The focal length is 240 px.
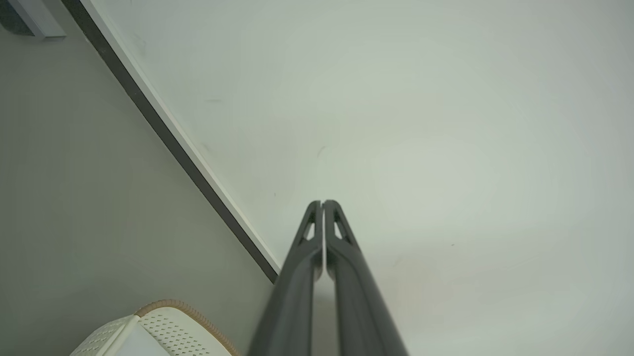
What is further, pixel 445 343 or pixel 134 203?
pixel 445 343

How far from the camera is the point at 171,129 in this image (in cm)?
61.2

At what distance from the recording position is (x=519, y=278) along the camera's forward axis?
2.339 feet

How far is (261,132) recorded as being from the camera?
594 millimetres

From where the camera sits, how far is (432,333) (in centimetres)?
89.7

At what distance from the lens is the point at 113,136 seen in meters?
0.522

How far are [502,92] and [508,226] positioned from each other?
1.182 feet

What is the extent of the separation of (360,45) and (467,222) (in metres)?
0.521

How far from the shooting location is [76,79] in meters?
0.480

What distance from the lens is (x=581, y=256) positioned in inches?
25.37

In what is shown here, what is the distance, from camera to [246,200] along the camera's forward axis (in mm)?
707

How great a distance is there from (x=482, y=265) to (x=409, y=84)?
57.7cm

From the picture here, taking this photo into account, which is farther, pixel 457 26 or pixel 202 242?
pixel 202 242

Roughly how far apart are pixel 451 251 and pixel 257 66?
71.0cm

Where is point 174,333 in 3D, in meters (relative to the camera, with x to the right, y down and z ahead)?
(-0.255, 0.262, 0.419)

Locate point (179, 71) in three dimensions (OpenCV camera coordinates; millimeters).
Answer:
(-319, -268, 546)

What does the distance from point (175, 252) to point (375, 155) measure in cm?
53.4

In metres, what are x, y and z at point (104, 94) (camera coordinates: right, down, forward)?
(-0.486, -0.213, 0.530)

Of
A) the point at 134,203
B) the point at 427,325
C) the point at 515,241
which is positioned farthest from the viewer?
the point at 427,325

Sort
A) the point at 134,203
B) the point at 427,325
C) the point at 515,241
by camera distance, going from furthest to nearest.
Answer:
the point at 427,325
the point at 515,241
the point at 134,203

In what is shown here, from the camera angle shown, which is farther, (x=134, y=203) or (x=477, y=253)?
(x=477, y=253)

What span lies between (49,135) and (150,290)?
1.143 feet

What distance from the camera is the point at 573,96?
1.532 feet
